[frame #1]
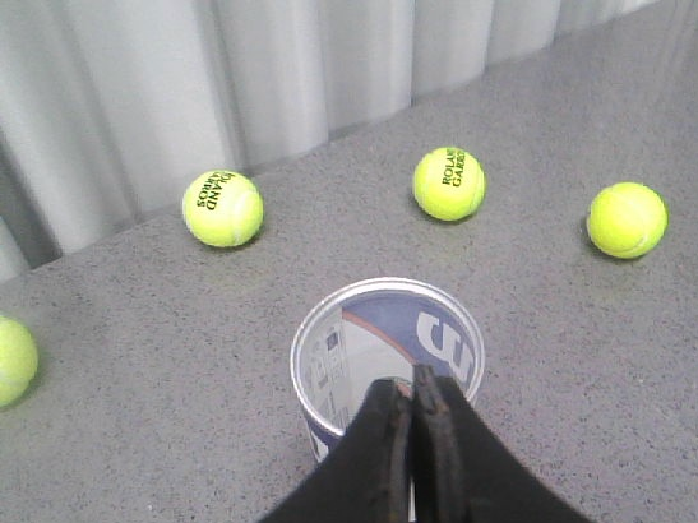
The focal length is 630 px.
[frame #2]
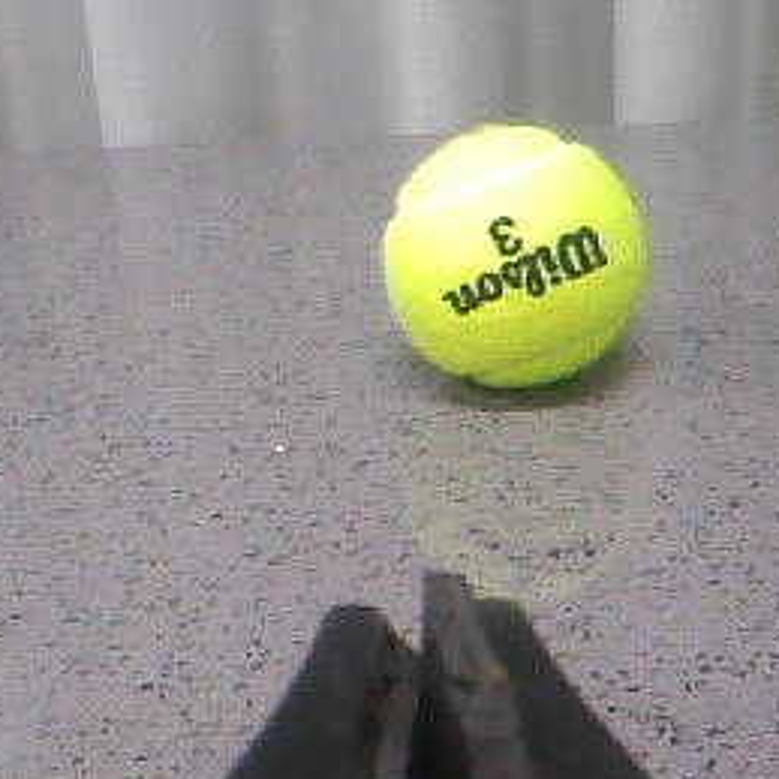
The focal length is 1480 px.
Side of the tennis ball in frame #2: right.
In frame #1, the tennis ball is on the left.
